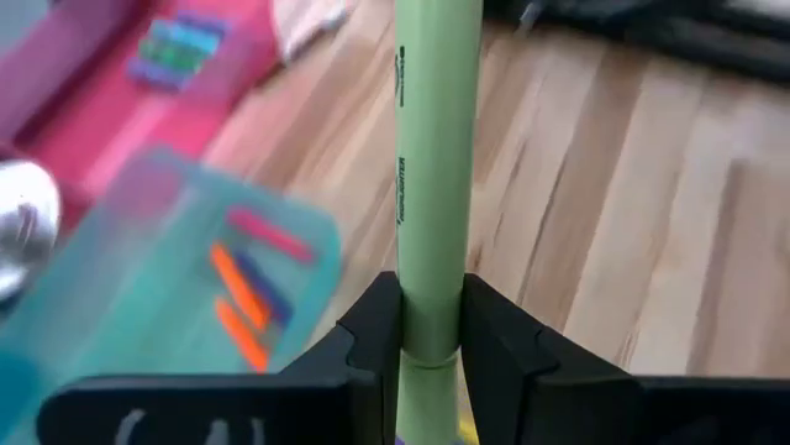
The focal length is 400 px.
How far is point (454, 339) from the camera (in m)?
0.095
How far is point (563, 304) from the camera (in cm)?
31.2
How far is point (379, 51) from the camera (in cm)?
41.9
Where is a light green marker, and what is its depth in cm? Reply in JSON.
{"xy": [437, 50], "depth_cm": 7.5}
